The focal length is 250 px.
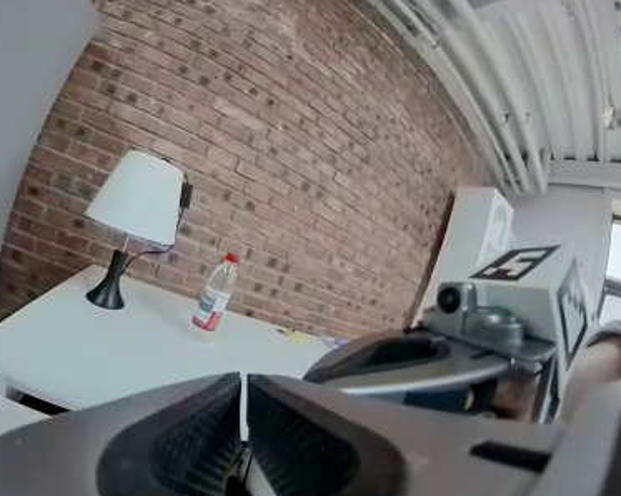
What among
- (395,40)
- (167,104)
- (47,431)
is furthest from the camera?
(395,40)

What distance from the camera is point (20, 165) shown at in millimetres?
381

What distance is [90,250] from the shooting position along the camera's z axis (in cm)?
61.6

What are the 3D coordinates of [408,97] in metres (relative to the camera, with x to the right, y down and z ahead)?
(0.612, -0.861, 1.372)

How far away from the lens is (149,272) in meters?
0.746

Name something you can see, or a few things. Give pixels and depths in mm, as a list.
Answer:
- white lamp [137,200]: 407 mm

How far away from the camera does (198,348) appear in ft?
1.667

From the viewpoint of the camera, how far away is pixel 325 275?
1.209 m

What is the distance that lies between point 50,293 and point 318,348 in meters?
0.881

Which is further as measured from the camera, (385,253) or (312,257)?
(385,253)

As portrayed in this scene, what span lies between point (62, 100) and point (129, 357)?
32.87 inches

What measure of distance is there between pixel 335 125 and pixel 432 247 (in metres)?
1.084

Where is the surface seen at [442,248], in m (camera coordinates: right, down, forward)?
(0.873, 0.006, 1.667)

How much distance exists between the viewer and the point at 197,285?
86.0cm

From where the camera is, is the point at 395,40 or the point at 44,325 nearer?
the point at 44,325

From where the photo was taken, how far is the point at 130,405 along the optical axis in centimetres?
5.5

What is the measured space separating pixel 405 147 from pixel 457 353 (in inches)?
58.45

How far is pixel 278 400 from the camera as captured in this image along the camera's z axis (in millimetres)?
82
